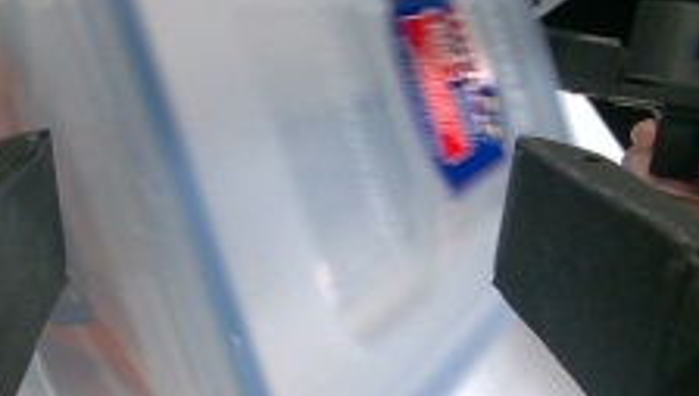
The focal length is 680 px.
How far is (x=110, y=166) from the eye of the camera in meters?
0.091

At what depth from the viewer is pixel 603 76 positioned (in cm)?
28.3

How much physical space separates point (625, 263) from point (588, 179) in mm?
12

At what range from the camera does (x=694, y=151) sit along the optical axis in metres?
0.291

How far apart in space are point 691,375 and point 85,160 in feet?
0.259

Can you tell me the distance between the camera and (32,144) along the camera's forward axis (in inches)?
3.41

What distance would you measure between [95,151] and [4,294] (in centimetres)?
2.4

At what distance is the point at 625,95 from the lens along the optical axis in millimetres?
287

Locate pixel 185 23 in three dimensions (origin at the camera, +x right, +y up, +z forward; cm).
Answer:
(-2.6, 2.7, 10.3)

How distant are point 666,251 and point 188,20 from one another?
0.072 metres

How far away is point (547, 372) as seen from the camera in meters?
0.309

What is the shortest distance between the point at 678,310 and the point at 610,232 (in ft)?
0.044

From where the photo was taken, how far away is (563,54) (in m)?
0.281

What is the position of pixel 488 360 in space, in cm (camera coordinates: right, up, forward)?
(5.3, -6.4, 27.9)

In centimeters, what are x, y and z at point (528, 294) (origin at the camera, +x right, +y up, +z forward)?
(2.6, -1.4, 10.5)

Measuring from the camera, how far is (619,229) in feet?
0.284

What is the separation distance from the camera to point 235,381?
0.339ft
